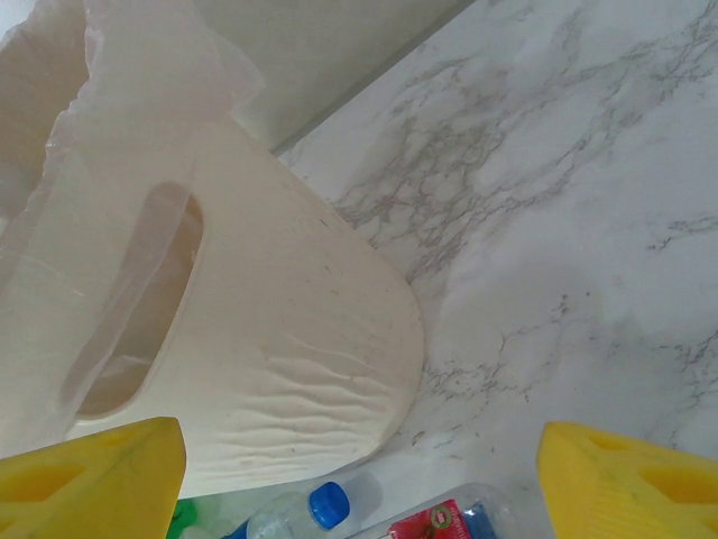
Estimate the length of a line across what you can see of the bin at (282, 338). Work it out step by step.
Real size ≈ 24.4 cm
Edge pixels: (212, 30), (212, 493)
Apparent size = 493 - 30 = 463 px
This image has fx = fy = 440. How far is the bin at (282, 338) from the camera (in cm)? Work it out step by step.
Depth = focal length · real size / apparent size = 440 · 24.4 / 463 = 23.2 cm
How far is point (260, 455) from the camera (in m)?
0.25
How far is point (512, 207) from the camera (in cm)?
37.6
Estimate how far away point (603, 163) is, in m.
0.35
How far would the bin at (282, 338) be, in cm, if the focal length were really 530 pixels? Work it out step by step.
Depth = focal length · real size / apparent size = 530 · 24.4 / 463 = 27.9 cm
